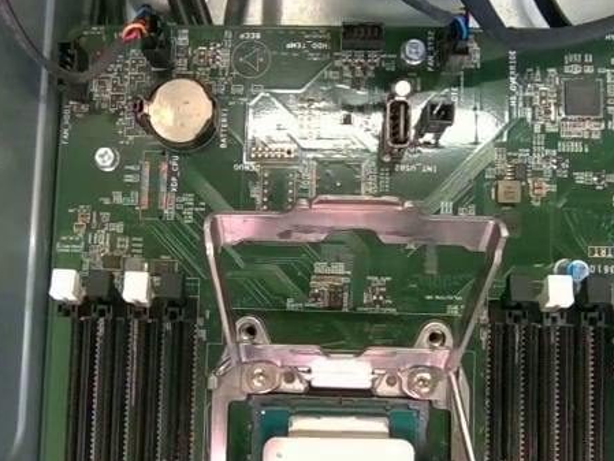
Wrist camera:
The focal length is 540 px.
### How far is the motherboard at (312, 106) located from point (118, 389) (m)? Tell me briefly.
Best guess: 0.105 m.

### Work out how far point (186, 322) is from point (419, 335). Use m. Answer in a sentence.
It comes to 0.070 m.

### For this image, is point (572, 183) less than 0.11 m away from the camera? True or false?
False.

### What's the camera's distance to the motherboard at (312, 106) (m)? Tell me briefly.
Looks like 0.171 m.

### What's the depth of point (331, 356) in this frame (m)? Answer in a sentence.
It's roughly 0.156 m from the lens.

### Estimate depth: point (118, 389). Use m. Tell me briefly.
Somewhere near 0.158 m.

